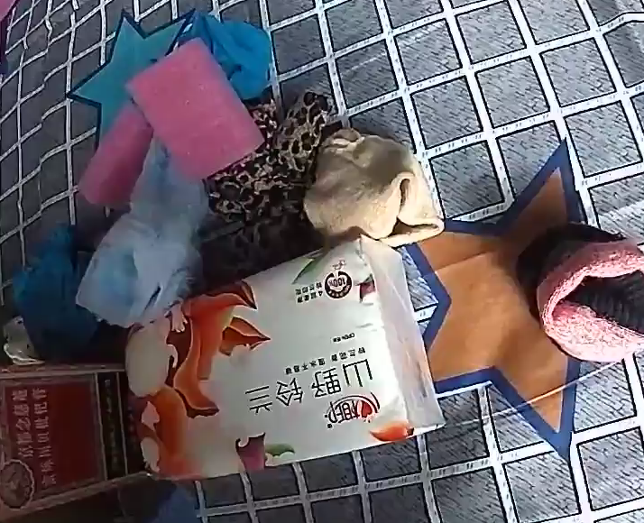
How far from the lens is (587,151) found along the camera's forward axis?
0.870 feet

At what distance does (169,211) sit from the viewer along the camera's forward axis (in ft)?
0.938

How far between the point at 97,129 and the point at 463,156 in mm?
293

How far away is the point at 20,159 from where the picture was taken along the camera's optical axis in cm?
46.3

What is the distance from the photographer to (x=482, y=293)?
0.278 meters

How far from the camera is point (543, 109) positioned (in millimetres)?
280

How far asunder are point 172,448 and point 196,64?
0.194 meters

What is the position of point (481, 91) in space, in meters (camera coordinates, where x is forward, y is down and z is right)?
(0.296, -0.098, 0.087)

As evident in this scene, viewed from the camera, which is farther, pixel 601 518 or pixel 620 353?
pixel 601 518

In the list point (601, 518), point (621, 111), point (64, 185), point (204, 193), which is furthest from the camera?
point (64, 185)

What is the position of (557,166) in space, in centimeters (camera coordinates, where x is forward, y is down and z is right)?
(27.2, -5.3, 12.2)

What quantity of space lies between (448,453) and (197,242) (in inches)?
6.97

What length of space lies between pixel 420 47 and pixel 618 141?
0.420ft

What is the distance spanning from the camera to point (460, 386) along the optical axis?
27.6 cm

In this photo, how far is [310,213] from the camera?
268 mm

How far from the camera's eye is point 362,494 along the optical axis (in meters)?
0.290

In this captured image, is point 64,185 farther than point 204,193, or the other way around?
point 64,185

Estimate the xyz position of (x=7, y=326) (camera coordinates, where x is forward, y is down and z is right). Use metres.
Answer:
(0.377, 0.042, -0.244)

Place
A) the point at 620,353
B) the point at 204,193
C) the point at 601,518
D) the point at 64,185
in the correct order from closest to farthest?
the point at 620,353
the point at 601,518
the point at 204,193
the point at 64,185

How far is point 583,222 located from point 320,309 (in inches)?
5.51

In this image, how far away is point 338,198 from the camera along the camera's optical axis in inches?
10.27

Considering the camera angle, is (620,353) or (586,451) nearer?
(620,353)

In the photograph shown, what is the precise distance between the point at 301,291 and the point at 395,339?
4.8 cm
